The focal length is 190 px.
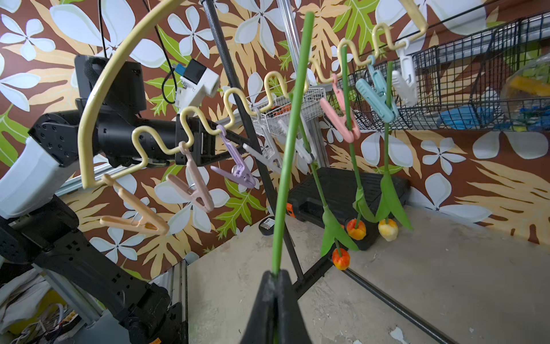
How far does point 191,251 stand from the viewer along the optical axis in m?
0.77

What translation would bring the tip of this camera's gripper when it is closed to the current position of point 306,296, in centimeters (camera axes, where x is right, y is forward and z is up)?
(7.8, 36.9, -22.9)

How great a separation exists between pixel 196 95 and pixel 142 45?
48.5cm

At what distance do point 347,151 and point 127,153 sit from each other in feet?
2.43

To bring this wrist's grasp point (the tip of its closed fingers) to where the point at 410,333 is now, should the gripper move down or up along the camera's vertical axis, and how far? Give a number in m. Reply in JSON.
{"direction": "down", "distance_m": 0.217}

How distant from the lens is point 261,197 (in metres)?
0.86

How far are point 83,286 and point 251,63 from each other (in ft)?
2.49

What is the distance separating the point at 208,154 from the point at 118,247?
639 mm

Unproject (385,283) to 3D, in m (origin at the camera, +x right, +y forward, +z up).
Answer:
(0.248, 0.427, -0.232)

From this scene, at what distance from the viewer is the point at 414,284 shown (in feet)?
1.33

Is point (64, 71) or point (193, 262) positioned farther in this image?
point (193, 262)

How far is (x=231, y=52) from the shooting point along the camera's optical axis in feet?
2.31

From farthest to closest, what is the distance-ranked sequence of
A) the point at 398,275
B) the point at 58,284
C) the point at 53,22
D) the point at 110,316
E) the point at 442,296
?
the point at 110,316 > the point at 58,284 > the point at 53,22 > the point at 398,275 > the point at 442,296

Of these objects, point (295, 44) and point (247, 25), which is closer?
point (247, 25)

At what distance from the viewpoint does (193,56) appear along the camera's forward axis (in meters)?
0.65

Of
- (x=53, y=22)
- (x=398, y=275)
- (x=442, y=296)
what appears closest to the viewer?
(x=442, y=296)

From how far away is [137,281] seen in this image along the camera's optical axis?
440mm

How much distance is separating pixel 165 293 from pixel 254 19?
867mm

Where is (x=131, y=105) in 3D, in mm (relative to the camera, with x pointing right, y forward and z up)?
(-189, 255, 82)

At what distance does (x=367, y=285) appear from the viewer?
421 millimetres

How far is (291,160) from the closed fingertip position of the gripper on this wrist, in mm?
56

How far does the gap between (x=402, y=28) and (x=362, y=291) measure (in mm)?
574

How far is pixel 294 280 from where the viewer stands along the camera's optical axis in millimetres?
511

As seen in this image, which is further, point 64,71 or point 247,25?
point 247,25

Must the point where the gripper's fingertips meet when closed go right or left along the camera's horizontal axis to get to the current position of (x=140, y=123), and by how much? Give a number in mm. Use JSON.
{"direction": "left", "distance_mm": 187}

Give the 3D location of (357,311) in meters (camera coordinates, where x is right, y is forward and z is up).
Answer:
(0.174, 0.398, -0.270)

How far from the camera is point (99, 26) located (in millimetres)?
539
